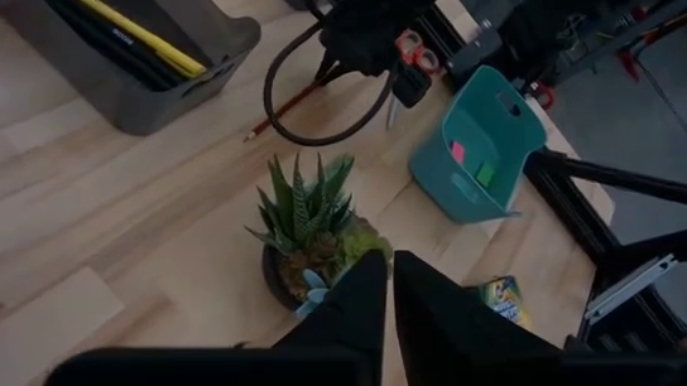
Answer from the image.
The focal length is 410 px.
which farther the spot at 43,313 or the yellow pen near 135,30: the yellow pen near 135,30
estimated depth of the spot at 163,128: 37 cm
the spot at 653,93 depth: 376 cm
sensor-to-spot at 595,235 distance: 67 cm
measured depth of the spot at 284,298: 33 cm
